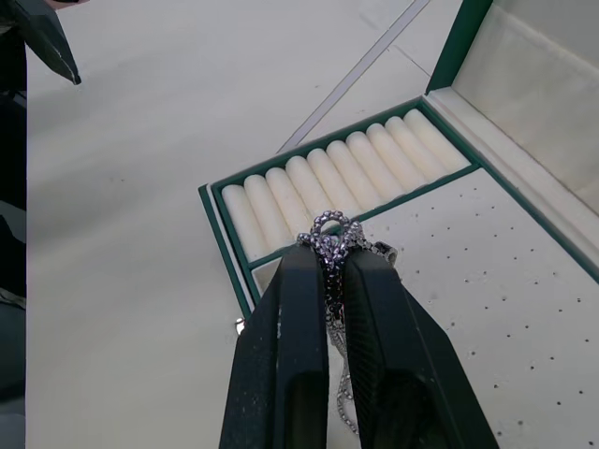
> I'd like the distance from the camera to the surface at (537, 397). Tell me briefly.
Looks like 5.4 inches.
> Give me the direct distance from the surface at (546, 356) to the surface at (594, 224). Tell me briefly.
Straight line: 2.7 inches.
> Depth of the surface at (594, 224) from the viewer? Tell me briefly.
6.6 inches, roughly.
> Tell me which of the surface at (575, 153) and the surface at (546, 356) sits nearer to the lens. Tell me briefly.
The surface at (546, 356) is closer.
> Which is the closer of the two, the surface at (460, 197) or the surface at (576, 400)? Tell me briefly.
Going with the surface at (576, 400).
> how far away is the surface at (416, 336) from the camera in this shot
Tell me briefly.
The surface at (416, 336) sits about 2.5 inches away.
